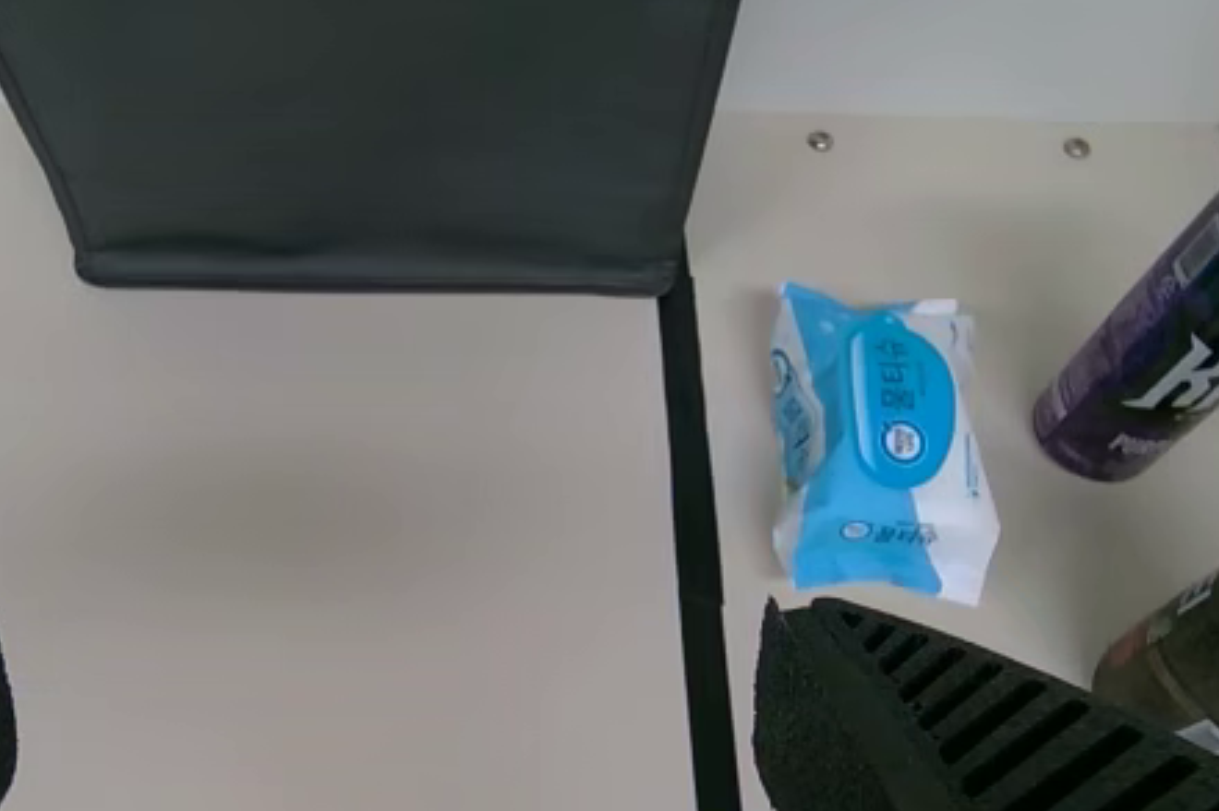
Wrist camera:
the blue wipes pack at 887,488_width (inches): 3.1
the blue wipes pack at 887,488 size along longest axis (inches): 4.7
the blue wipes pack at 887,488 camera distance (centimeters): 43.9
